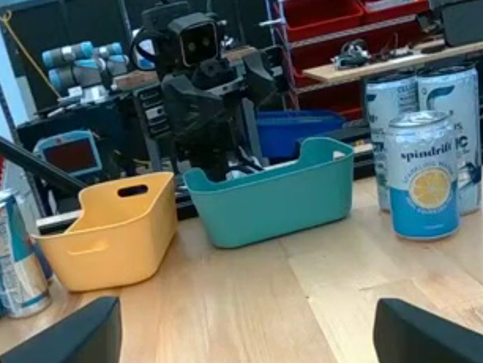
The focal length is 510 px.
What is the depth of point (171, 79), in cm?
54.4
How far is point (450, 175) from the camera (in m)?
0.499
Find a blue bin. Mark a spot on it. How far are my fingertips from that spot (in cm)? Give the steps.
Where the fingertips would meet: at (251, 315), depth: about 10.9 cm
Blue bin: at (258, 207), depth: about 59.8 cm
Ahead = object depth - fingertip depth = 59.8 - 10.9 = 48.9 cm
Right of the fingertips: about 5.5 cm
Down from the fingertips: about -4.3 cm
Straight-line distance = sqrt(ahead^2 + right^2 + down^2) = sqrt(48.9^2 + 5.5^2 + (-4.3)^2) = 49.4 cm
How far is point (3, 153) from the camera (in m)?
0.724
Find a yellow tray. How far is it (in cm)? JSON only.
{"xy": [108, 254], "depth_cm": 56.4}
